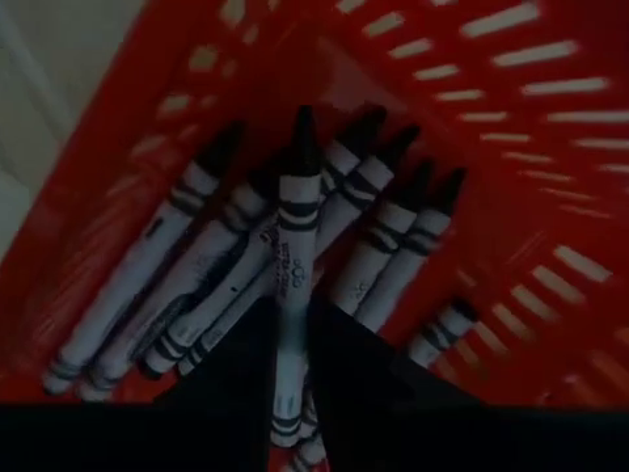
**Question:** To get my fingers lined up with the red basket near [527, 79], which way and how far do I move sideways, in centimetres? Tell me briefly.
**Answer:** Laterally, the red basket near [527, 79] lies away from the gripper tips by 3.3cm right.

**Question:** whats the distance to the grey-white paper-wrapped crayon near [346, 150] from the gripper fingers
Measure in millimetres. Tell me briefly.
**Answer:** The grey-white paper-wrapped crayon near [346, 150] is located 42mm from the end effector's fingertips.

